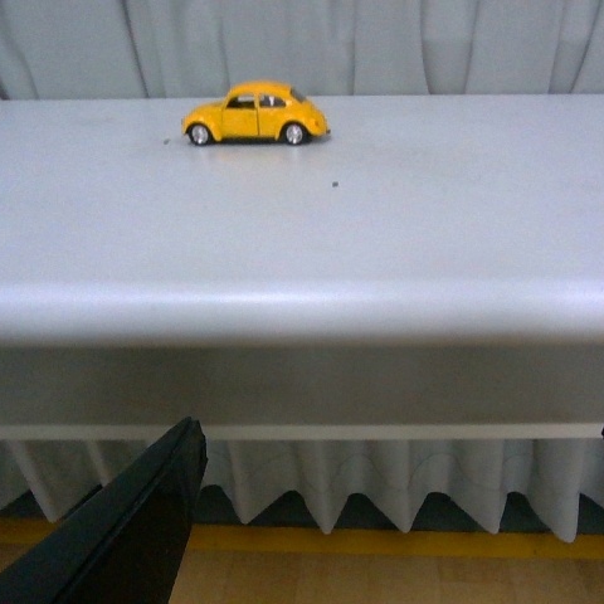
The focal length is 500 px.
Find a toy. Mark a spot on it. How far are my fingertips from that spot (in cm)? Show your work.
Where the fingertips would meet: at (382, 420), depth ~ 10.0 cm
Toy: at (259, 110), depth ~ 41.6 cm
Ahead = object depth - fingertip depth = 41.6 - 10.0 = 31.6 cm
Right of the fingertips ~ -7.7 cm
Down from the fingertips ~ -18.8 cm
Straight-line distance = sqrt(ahead**2 + right**2 + down**2) = sqrt(31.6**2 + (-7.7)**2 + (-18.8)**2) = 37.6 cm
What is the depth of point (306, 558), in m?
0.870
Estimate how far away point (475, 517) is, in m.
0.848
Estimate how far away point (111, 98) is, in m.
0.599
